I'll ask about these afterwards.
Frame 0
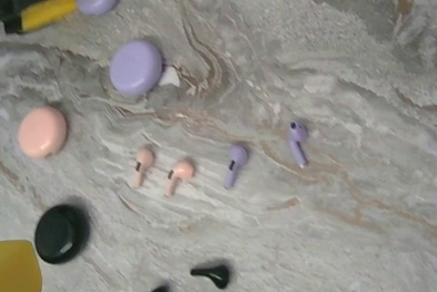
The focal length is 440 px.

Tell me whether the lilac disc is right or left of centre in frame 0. left
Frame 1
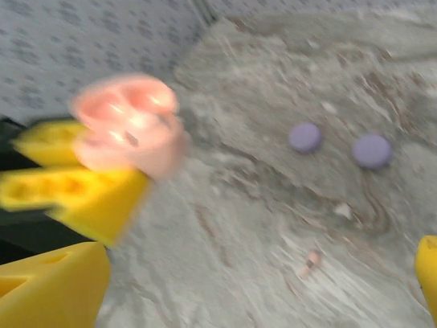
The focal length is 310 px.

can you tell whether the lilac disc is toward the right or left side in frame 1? right
